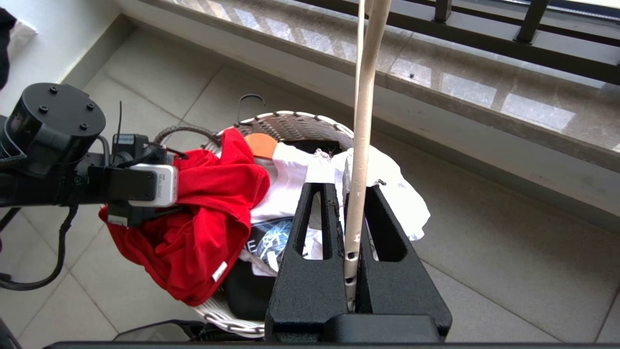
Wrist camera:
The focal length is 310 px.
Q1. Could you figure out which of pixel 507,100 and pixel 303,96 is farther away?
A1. pixel 303,96

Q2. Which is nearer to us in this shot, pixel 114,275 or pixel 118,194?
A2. pixel 118,194

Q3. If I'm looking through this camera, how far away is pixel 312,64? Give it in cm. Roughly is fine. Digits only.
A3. 69

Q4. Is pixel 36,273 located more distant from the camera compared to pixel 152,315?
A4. Yes

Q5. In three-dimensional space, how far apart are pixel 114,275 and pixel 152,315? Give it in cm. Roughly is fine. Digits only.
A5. 20

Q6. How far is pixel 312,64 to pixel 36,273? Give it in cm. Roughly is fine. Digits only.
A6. 112

